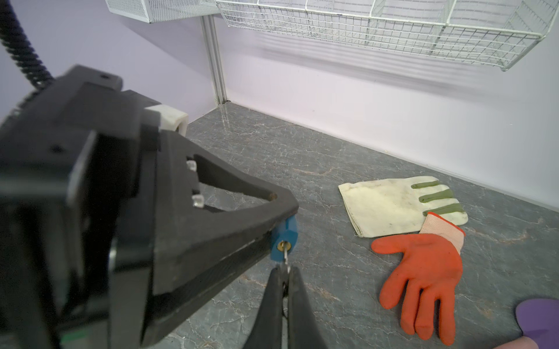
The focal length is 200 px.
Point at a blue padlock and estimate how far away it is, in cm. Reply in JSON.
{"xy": [284, 233], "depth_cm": 11.0}
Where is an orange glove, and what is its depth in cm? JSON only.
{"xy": [429, 268], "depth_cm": 31.9}
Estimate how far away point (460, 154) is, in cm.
50.4
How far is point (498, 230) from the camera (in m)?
0.40
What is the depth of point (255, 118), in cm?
69.6
